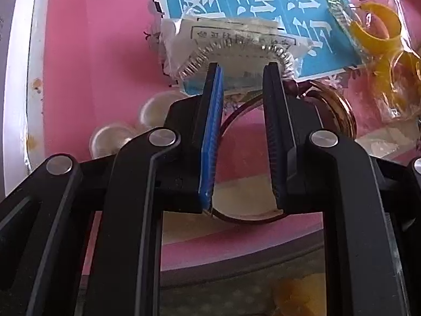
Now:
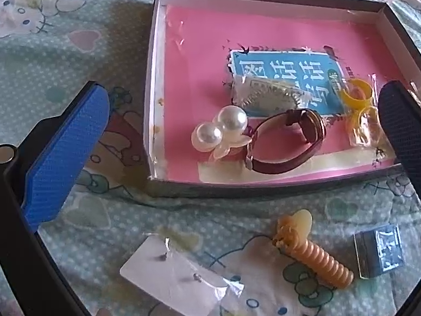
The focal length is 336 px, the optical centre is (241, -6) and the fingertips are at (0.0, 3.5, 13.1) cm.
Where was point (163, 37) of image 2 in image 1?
out of view
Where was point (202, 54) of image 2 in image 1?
out of view
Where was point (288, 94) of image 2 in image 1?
[265, 48]
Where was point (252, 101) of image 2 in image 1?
[199, 67]
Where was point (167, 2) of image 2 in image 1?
out of view
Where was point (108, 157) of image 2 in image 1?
out of view
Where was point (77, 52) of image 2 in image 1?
out of view
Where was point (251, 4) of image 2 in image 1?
out of view
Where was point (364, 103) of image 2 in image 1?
[390, 43]
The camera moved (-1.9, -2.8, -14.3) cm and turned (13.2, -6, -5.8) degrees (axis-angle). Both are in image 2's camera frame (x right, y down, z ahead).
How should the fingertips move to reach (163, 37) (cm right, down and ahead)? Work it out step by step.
Same point in image 1: out of view, so can't triangulate
Estimated depth ~ 33.8 cm
Right of the camera ~ -8.0 cm
Down from the camera ~ 4.4 cm
Offset = (right, down, depth) - fingertips = (-8.0, 4.4, 33.8) - (0.0, 3.5, 13.1) = (-8.0, 0.9, 20.7) cm
If I closed now, would that point be between the fingertips? no
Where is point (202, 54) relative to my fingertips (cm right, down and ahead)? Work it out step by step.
Same point in image 1: out of view, so can't triangulate
Estimated depth ~ 33.3 cm
Right of the camera ~ -3.9 cm
Down from the camera ~ 6.1 cm
Offset = (right, down, depth) - fingertips = (-3.9, 6.1, 33.3) - (0.0, 3.5, 13.1) = (-3.9, 2.6, 20.2) cm
If I closed now, would that point be between the fingertips? no
